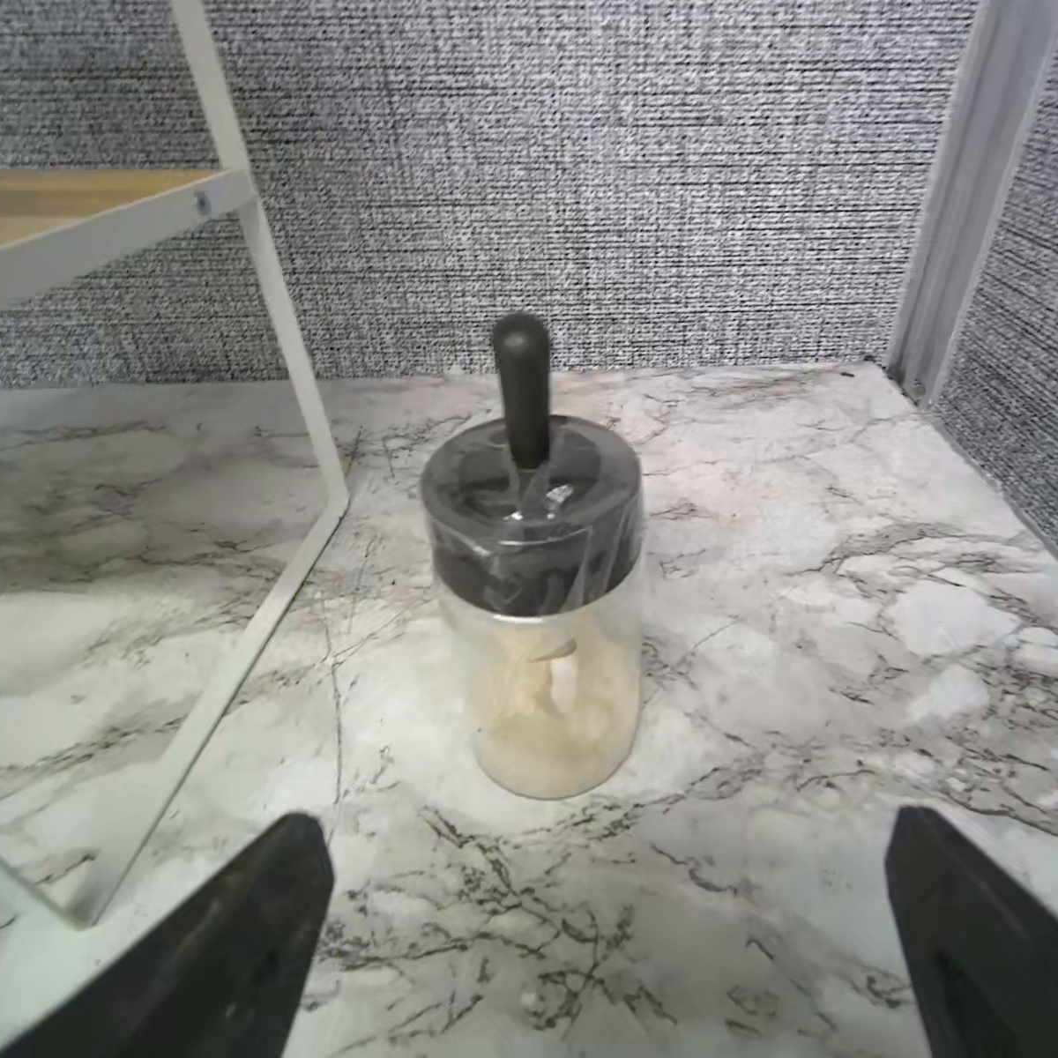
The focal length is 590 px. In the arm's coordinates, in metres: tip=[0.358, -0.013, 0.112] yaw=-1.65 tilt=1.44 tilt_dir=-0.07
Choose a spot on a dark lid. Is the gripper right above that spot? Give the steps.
Dark lid: at (532, 547)
Where the gripper would land: below the image
Error right in the image ~ -0.020 m
Error up in the image ~ 0.066 m
Image right, in the arm's axes = (cos(yaw), sin(yaw)) = (cos(-1.65), sin(-1.65)) = (-0.079, -0.997)
Image up, in the arm's axes = (-sin(yaw), cos(yaw)) = (0.997, -0.079)
Move = error right * image right + error up * image up = -0.020 * (-0.079, -0.997) + 0.066 * (0.997, -0.079) = (0.067, 0.015) m
Target = tip + move = (0.358, -0.013) + (0.067, 0.015) = (0.425, 0.002) m
Distance to move = sqrt(0.067**2 + 0.015**2) = 0.069 m
Lined up (within 0.02 m)? 0.069 >= 0.02, so no
